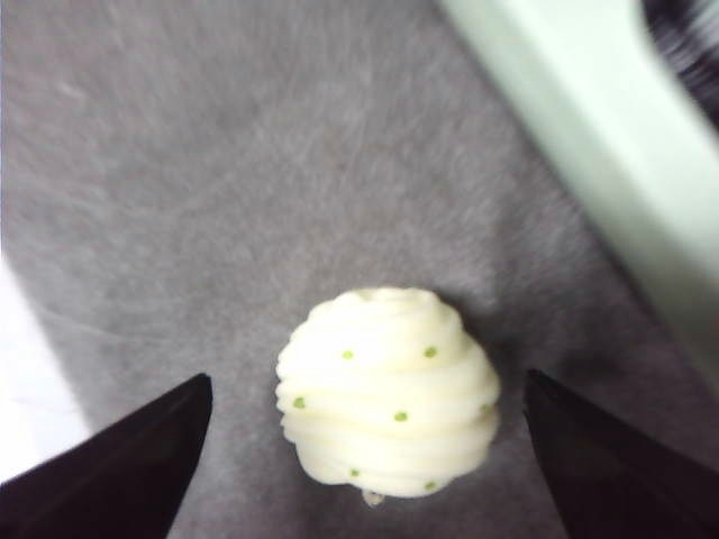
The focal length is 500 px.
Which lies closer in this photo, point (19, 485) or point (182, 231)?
point (19, 485)

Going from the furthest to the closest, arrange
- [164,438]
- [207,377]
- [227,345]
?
[227,345] → [207,377] → [164,438]

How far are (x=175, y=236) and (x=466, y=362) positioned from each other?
0.10 m

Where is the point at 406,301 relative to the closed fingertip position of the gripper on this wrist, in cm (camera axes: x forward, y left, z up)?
(0.3, -0.8, 2.1)

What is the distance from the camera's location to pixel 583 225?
0.500 ft

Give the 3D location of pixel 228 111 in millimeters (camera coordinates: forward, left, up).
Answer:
(161, 44, 49)

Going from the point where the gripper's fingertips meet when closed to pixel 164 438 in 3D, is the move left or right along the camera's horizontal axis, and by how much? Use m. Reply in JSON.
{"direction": "left", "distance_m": 0.040}

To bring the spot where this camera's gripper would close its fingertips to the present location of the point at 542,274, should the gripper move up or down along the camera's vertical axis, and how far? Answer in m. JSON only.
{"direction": "up", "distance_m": 0.028}

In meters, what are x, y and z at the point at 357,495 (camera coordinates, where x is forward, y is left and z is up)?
(0.144, 0.003, -0.065)

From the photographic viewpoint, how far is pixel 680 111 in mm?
99

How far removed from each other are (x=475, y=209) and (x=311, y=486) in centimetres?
9.4

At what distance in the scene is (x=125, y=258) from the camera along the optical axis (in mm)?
155

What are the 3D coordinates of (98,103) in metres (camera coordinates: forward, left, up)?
(0.162, 0.086, 0.052)

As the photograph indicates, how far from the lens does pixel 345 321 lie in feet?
0.41

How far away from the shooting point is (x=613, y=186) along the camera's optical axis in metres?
0.10

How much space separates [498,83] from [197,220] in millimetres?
95

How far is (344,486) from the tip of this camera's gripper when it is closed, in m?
0.04

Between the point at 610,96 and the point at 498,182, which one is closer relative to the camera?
the point at 610,96

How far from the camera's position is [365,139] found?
0.519 feet

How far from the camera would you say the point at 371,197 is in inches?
6.13

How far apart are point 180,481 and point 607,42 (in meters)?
0.12

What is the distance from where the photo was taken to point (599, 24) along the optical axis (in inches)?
4.03

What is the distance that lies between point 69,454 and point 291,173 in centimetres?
9.8

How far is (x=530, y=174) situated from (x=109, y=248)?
13.1cm

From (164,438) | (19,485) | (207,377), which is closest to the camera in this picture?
(19,485)

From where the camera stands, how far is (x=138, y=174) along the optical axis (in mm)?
159
